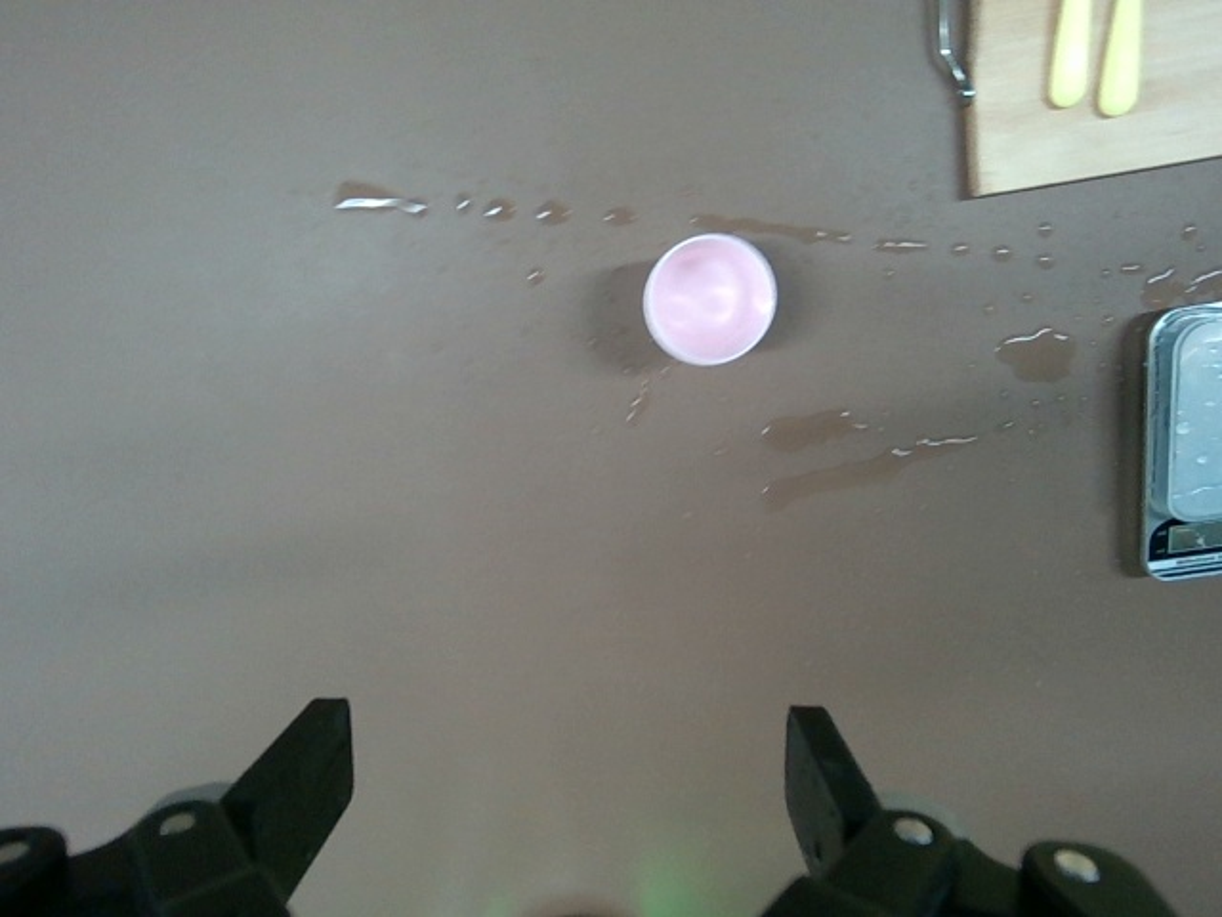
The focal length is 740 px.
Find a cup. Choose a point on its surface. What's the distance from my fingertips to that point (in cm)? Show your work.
Where the fingertips would meet: pixel (570, 746), depth ≈ 16.4 cm
Cup: pixel (711, 298), depth ≈ 49.0 cm
Forward = object depth - fingertip depth = 49.0 - 16.4 = 32.6 cm
Right of the fingertips ≈ 7.3 cm
Down from the fingertips ≈ -17.3 cm
Total distance = √(forward² + right² + down²) = √(32.6² + 7.3² + (-17.3)²) = 37.6 cm
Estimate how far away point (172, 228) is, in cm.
51.6
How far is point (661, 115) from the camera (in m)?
0.492
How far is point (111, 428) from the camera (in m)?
0.556
